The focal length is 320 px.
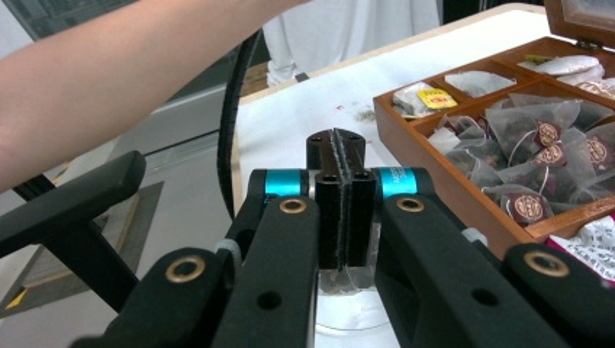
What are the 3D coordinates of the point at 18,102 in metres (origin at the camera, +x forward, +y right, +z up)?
(0.241, -0.223, 0.055)

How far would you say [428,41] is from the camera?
0.524 meters

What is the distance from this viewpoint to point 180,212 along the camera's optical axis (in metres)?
1.408

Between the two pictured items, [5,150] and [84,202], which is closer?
[5,150]

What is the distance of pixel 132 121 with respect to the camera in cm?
27.8

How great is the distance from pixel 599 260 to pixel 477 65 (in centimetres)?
22.7

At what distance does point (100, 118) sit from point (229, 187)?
159 mm

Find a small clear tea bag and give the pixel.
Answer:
(347,279)

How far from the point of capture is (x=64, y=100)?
24.7cm

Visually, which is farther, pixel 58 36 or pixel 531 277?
pixel 58 36

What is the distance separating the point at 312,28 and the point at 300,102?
129.9 cm

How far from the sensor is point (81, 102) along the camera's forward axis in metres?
0.250

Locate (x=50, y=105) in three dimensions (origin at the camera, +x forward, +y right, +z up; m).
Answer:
(0.246, -0.202, 0.054)

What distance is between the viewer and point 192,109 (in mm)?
2313

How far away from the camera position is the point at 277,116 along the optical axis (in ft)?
1.493

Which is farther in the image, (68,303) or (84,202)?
(68,303)

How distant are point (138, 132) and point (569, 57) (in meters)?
2.433

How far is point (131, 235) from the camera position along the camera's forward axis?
137.2 centimetres
